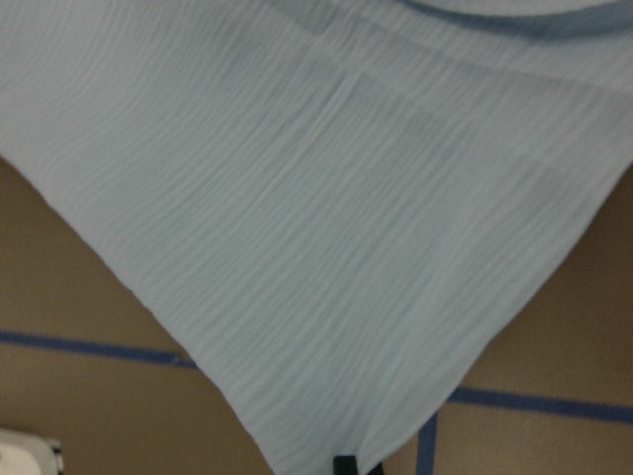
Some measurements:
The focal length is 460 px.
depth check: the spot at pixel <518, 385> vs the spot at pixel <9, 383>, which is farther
the spot at pixel <9, 383>
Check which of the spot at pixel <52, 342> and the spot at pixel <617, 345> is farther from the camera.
the spot at pixel <52, 342>
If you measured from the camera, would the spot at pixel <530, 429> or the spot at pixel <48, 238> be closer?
the spot at pixel <530, 429>
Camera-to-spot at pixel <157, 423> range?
about 30.4 cm
